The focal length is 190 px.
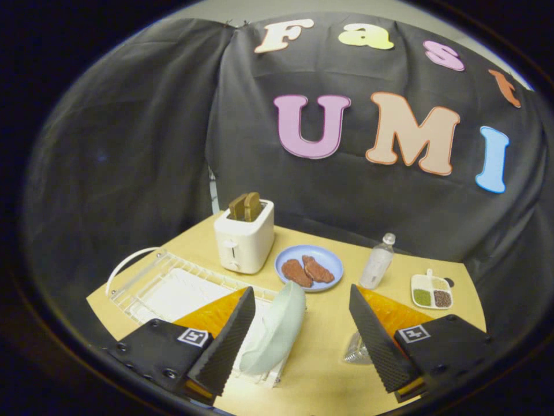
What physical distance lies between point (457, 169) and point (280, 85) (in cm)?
81.5

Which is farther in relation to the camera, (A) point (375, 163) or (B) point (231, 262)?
(A) point (375, 163)

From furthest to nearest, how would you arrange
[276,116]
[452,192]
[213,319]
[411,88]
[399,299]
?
[276,116] → [452,192] → [411,88] → [399,299] → [213,319]

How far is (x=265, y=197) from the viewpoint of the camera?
2.960 ft

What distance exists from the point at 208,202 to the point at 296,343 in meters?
0.904

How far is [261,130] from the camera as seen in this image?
2.520ft

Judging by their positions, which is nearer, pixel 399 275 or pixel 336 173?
pixel 399 275

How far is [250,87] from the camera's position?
69.8 cm

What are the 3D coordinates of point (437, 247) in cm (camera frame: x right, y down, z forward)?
(65.5, 18.5, 55.9)

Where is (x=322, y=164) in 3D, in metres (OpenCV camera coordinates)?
(0.175, -0.200, 0.715)

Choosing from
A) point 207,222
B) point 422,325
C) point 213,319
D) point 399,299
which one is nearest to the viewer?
point 422,325

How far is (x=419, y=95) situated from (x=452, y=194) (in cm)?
46.0

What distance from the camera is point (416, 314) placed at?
7.2cm

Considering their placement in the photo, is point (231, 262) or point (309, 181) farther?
point (309, 181)

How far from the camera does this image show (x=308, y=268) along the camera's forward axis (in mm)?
513

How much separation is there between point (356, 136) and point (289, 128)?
0.270 metres

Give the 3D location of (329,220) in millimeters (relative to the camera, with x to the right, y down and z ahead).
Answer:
(227, 62, 801)

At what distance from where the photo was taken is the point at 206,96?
0.754 metres

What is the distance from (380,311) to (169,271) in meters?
0.578

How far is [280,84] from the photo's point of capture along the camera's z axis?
642 mm

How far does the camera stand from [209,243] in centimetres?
64.5

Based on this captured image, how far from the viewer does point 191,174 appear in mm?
867

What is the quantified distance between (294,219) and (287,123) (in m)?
0.492
